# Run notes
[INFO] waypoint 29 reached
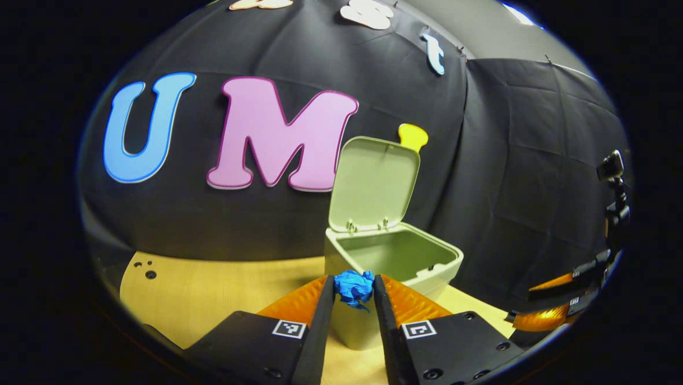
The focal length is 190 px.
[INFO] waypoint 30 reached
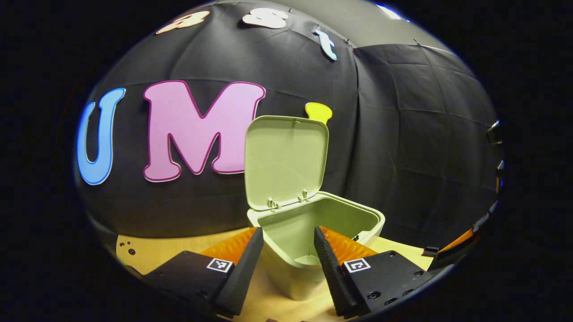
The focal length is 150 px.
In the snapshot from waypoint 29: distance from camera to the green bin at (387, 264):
42.6 cm
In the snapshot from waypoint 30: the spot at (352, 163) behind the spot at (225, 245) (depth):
69.3 cm
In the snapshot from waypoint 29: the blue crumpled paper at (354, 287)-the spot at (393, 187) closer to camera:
The blue crumpled paper at (354, 287)
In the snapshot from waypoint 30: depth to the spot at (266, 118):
23.6 cm
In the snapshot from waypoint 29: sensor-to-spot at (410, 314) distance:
7.5 cm
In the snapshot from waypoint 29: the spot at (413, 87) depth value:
52.4 cm
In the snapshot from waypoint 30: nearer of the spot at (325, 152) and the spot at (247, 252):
The spot at (247, 252)
